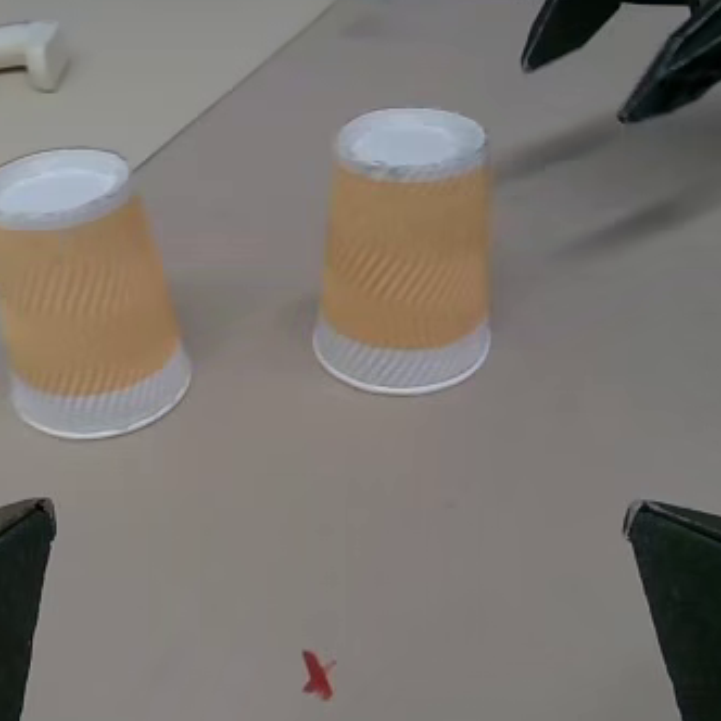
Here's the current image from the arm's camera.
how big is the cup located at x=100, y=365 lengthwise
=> 0.101 meters.
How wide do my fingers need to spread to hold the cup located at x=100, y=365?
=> 0.058 meters.
